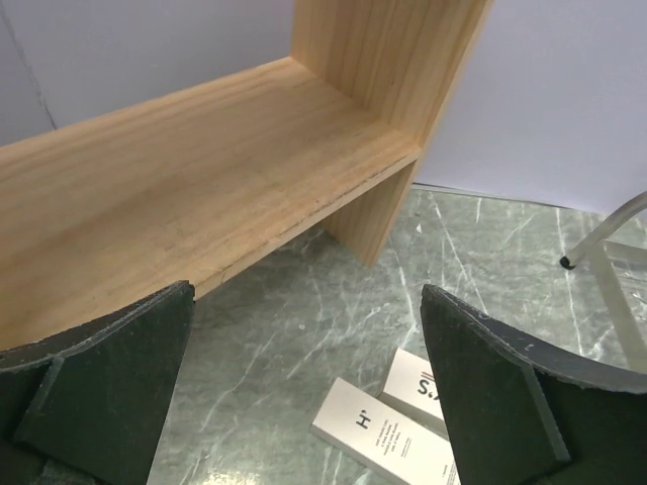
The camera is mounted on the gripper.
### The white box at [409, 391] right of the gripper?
Yes.

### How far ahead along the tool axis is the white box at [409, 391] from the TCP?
2.7 in.

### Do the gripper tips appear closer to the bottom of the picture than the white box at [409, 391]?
No.

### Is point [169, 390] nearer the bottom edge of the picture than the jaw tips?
Yes.

